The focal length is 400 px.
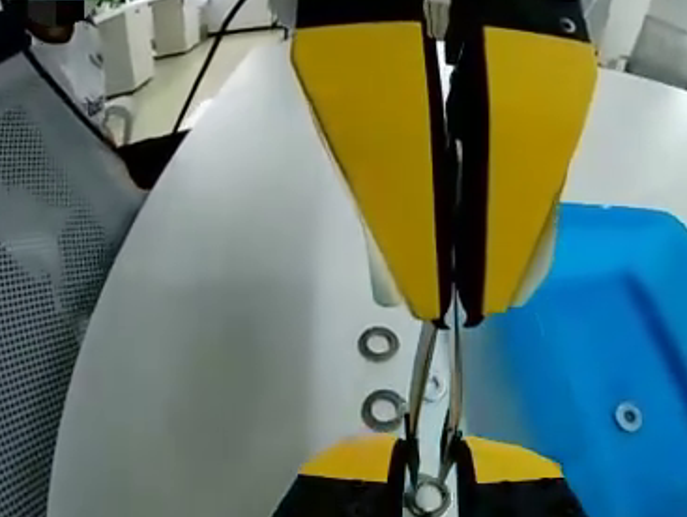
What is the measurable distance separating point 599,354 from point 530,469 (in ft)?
0.403

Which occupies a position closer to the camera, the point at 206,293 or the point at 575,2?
the point at 575,2

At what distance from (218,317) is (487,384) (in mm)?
137

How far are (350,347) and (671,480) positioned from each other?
0.165 metres

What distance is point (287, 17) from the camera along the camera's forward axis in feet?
0.226

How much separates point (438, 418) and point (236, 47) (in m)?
3.998

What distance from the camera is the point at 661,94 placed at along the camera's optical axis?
1.816 feet

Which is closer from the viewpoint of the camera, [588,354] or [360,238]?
[588,354]

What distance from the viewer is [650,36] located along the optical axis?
1560 millimetres

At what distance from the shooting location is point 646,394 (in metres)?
0.144

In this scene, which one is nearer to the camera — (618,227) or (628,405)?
(628,405)

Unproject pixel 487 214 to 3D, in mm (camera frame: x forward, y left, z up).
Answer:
(57, -22, 7)

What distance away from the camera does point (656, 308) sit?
173 millimetres

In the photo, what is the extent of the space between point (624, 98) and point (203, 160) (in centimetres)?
62.0

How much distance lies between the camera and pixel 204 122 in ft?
1.245

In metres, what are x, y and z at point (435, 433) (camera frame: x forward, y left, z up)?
(0.149, -0.035, -0.073)

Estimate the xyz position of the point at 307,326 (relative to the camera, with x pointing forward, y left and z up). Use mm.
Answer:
(194, 18, -33)

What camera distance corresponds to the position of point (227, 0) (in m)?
3.451

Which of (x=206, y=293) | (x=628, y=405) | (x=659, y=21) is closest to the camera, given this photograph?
(x=628, y=405)

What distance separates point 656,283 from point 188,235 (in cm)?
29.2

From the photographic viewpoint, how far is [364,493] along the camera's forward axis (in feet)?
0.243

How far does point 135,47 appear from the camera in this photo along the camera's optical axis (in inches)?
100.70

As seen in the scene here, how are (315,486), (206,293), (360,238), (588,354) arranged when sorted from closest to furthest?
(315,486), (588,354), (206,293), (360,238)
